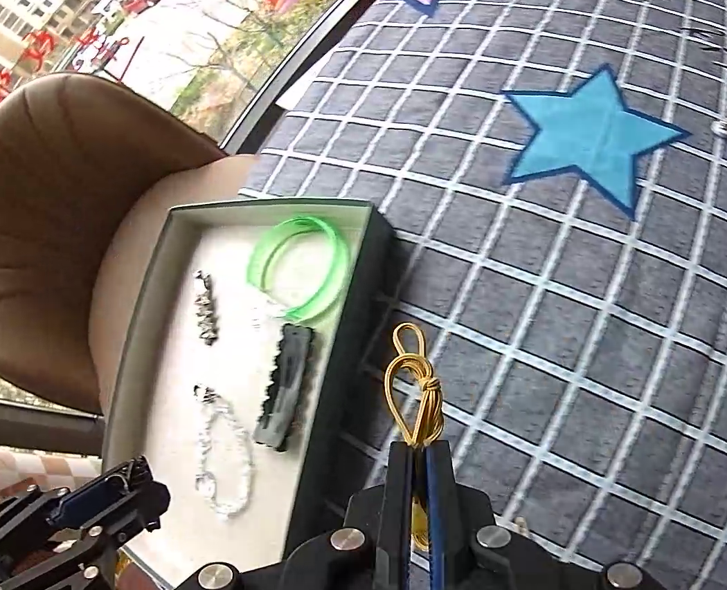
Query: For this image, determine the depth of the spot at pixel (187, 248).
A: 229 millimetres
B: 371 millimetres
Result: B: 371 millimetres
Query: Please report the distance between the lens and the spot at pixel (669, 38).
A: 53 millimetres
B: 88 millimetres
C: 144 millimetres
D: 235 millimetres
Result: D: 235 millimetres
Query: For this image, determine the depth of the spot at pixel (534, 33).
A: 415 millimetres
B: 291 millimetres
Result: B: 291 millimetres
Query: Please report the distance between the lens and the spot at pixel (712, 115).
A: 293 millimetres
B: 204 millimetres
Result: B: 204 millimetres
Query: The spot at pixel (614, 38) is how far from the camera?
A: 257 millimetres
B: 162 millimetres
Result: A: 257 millimetres
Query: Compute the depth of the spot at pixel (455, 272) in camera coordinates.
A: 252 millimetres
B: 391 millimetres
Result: A: 252 millimetres
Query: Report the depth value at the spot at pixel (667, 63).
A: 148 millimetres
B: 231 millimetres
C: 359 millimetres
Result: B: 231 millimetres
